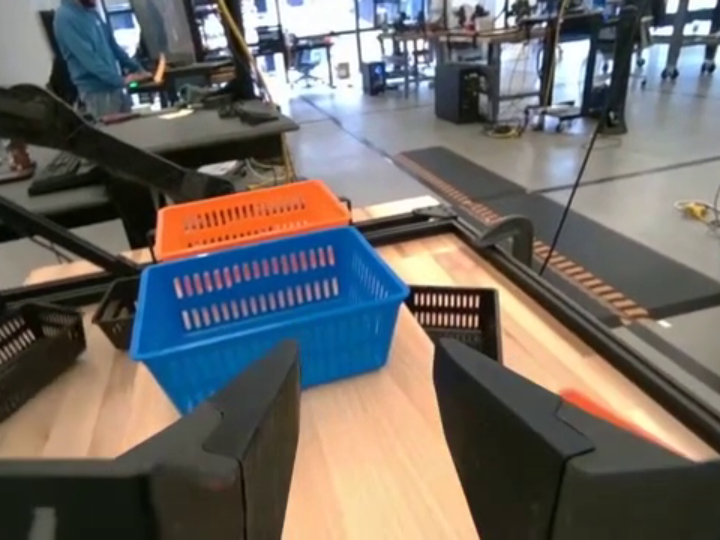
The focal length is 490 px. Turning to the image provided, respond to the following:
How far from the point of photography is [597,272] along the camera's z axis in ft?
7.574

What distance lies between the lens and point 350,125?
209.52 inches

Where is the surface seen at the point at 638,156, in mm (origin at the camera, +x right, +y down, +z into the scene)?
(2023, -827, 3674)

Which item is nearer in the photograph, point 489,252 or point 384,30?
point 489,252

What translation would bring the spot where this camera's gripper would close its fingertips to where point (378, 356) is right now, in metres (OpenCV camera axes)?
(0.008, 0.033, 0.189)

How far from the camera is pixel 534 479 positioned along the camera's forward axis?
2.68 inches

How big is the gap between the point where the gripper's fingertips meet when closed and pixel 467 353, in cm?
2.2

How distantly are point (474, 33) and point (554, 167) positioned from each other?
1990 millimetres

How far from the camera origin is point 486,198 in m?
3.215

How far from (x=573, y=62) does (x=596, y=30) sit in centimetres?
66.4

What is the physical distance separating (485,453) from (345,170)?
4004mm

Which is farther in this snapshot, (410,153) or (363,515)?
(410,153)

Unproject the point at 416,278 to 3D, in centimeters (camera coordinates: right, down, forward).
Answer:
(7.9, 1.2, 70.6)

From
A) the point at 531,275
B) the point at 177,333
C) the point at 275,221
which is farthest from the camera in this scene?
the point at 531,275

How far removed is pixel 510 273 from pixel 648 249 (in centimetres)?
214.1

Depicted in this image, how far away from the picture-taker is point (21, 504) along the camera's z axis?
0.033m

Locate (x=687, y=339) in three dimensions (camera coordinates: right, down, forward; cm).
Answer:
(119.5, 25.5, 184.7)

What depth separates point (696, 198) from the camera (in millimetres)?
2943

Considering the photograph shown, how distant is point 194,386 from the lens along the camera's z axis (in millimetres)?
259

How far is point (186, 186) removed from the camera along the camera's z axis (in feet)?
2.159

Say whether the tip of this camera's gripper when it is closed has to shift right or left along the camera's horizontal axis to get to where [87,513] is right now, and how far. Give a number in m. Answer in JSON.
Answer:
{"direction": "left", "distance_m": 0.023}

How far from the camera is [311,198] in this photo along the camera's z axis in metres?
0.462

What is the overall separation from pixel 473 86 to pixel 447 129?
570 millimetres

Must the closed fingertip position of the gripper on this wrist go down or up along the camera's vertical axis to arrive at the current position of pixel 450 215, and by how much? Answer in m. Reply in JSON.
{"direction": "up", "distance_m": 0.113}

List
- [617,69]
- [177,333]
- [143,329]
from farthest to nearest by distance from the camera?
1. [617,69]
2. [177,333]
3. [143,329]

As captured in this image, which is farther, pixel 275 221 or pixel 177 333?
pixel 275 221

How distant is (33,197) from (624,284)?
222.7 centimetres
